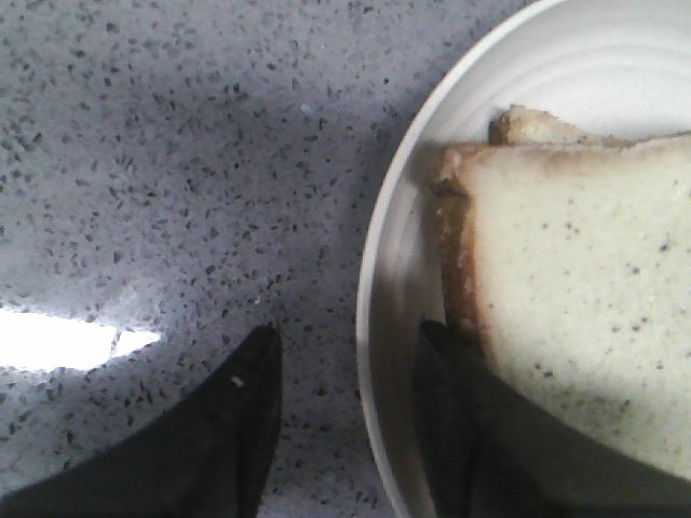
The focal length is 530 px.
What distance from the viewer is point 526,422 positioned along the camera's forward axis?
0.08 m

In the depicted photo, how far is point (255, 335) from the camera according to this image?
0.11m

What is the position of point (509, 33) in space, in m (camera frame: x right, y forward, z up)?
(0.043, 0.141, 0.053)

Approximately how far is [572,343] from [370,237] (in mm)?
52

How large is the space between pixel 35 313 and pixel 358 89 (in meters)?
0.11

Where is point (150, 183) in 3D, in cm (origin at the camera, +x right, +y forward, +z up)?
(-5.4, 14.5, 1.4)

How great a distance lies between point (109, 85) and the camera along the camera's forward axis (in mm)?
144

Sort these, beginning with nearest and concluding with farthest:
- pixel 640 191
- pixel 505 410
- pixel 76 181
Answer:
pixel 505 410, pixel 640 191, pixel 76 181

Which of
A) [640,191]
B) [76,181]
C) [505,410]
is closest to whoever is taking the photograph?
[505,410]

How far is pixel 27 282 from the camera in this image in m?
0.14

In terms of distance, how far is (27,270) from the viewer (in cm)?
13.8

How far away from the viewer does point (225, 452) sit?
0.248ft

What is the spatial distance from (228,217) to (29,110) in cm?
5.8

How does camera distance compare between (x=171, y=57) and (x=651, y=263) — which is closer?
(x=651, y=263)

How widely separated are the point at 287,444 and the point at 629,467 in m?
0.10

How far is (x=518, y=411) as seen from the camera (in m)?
0.08

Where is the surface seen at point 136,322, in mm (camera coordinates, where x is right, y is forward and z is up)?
(-56, 143, -23)

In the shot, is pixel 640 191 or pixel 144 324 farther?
pixel 144 324

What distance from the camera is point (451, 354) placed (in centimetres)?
10.3

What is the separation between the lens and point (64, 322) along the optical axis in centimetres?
13.9

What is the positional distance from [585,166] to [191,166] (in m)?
0.10

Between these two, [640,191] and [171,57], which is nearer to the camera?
[640,191]

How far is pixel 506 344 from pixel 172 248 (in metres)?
0.09
